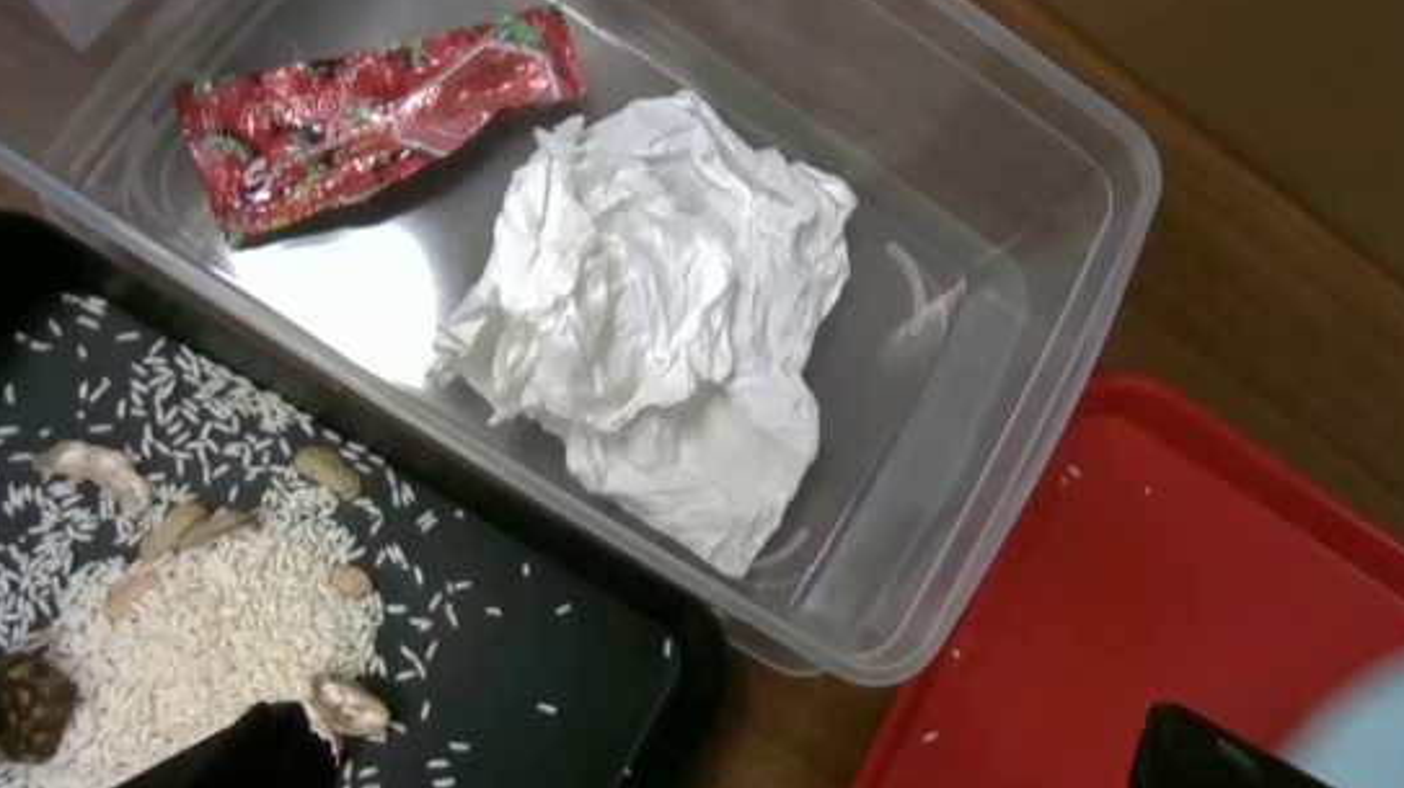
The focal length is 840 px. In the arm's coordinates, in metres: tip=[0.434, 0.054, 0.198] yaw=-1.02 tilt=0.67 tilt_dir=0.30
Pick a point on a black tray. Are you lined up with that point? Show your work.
Black tray: pixel (619, 660)
Where the gripper would land if lowered straight down: (611, 655)
Error right in the image ≈ 0.003 m
Error up in the image ≈ -0.002 m
Image right, in the arm's axes = (cos(yaw), sin(yaw)) = (cos(-1.02), sin(-1.02)) = (0.523, -0.852)
Image up, in the arm's axes = (-sin(yaw), cos(yaw)) = (0.852, 0.523)
Move = error right · image right + error up · image up = 0.003 · (0.523, -0.852) + (-0.002) · (0.852, 0.523) = (0.000, -0.004) m
Target = tip + move = (0.434, 0.054) + (0.000, -0.004) = (0.434, 0.050) m
Distance to move = √(0.000² + (-0.004)²) = 0.004 m
Lined up (within 0.02 m)? 0.004 < 0.02, so yes
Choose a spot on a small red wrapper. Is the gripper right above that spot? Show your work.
Small red wrapper: pixel (314, 130)
Where the gripper would land if lowered straight down: (611, 655)
Error right in the image ≈ -0.111 m
Error up in the image ≈ 0.176 m
Image right, in the arm's axes = (cos(yaw), sin(yaw)) = (cos(-1.02), sin(-1.02)) = (0.523, -0.852)
Image up, in the arm's axes = (-sin(yaw), cos(yaw)) = (0.852, 0.523)
Move = error right · image right + error up · image up = -0.111 · (0.523, -0.852) + 0.176 · (0.852, 0.523) = (0.092, 0.187) m
Target = tip + move = (0.434, 0.054) + (0.092, 0.187) = (0.526, 0.241) m
Distance to move = √(0.092² + 0.187²) = 0.208 m
Lined up (within 0.02 m)? 0.208 ≥ 0.02, so no
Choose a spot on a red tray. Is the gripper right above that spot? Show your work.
Red tray: pixel (1193, 587)
Where the gripper would land if lowered straight down: (611, 655)
Error right in the image ≈ 0.234 m
Error up in the image ≈ 0.028 m
Image right, in the arm's axes = (cos(yaw), sin(yaw)) = (cos(-1.02), sin(-1.02)) = (0.523, -0.852)
Image up, in the arm's axes = (-sin(yaw), cos(yaw)) = (0.852, 0.523)
Move = error right · image right + error up · image up = 0.234 · (0.523, -0.852) + 0.028 · (0.852, 0.523) = (0.146, -0.185) m
Target = tip + move = (0.434, 0.054) + (0.146, -0.185) = (0.580, -0.131) m
Distance to move = √(0.146² + (-0.185)²) = 0.236 m
Lined up (within 0.02 m)? 0.236 ≥ 0.02, so no
